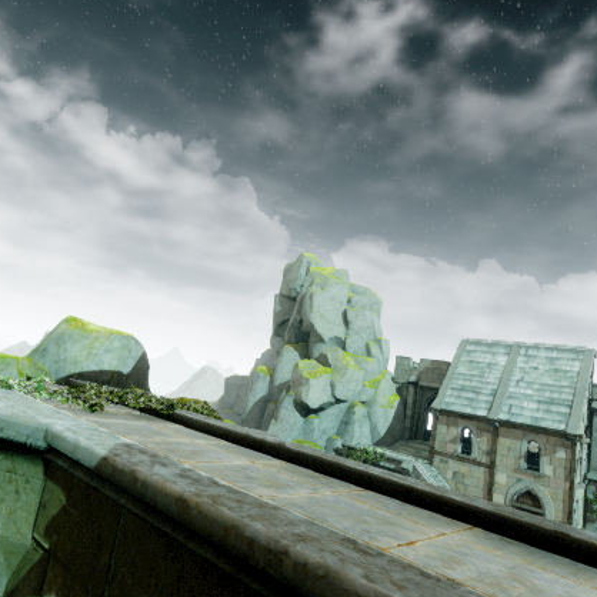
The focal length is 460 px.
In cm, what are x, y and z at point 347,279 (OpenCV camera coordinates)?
(456, -186, 4627)

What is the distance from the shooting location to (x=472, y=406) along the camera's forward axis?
111 feet

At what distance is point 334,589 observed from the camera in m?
2.34

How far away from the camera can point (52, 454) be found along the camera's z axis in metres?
4.48

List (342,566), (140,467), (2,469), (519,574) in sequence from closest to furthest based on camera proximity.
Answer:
(342,566)
(140,467)
(519,574)
(2,469)

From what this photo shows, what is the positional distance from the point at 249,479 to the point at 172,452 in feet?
4.01

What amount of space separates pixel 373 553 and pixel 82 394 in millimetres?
6571

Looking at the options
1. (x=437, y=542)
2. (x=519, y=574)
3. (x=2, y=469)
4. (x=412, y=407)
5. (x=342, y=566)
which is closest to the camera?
(x=342, y=566)

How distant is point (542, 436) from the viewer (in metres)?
31.0

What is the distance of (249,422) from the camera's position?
144 feet

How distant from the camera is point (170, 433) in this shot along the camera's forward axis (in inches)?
289

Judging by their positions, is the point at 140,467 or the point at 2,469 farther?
the point at 2,469

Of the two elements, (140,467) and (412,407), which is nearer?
(140,467)

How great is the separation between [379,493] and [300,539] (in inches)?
141

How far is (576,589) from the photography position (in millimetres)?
3893

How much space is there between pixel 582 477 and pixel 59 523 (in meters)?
35.3

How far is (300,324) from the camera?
4549cm

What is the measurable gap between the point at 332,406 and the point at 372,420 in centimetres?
335

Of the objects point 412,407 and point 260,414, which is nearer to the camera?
point 412,407

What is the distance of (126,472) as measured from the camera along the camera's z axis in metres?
3.56

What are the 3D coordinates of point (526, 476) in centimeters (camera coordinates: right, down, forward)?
(1394, 1114, 3087)

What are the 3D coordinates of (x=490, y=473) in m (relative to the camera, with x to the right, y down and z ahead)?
(12.25, 11.46, 31.95)

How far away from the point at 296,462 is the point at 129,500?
3.55 metres
